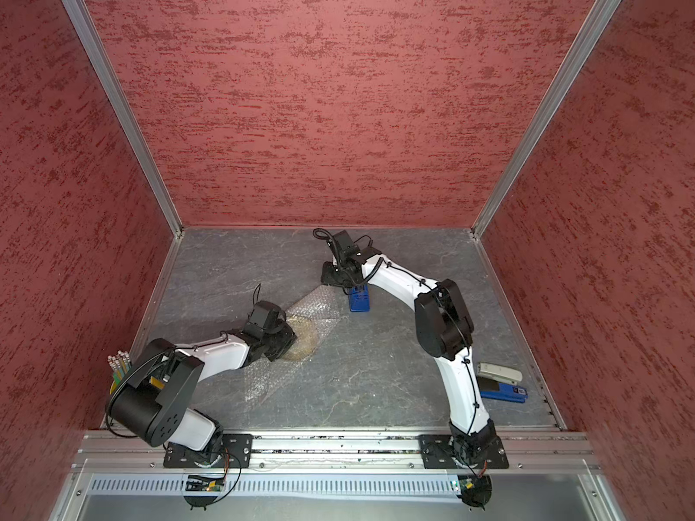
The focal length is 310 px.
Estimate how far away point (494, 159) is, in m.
1.036
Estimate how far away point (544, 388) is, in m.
0.908
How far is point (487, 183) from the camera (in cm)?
111.2
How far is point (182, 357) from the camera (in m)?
0.498
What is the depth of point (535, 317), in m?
0.954
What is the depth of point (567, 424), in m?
0.837
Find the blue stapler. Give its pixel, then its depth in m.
(506, 392), 0.819 m
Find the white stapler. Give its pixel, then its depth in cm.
(508, 375), 84.3 cm
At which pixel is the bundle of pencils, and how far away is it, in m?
(120, 362), 0.716 m
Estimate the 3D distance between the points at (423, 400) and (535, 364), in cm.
39.8
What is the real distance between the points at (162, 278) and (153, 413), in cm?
79.2
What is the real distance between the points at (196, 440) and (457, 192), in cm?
108.7
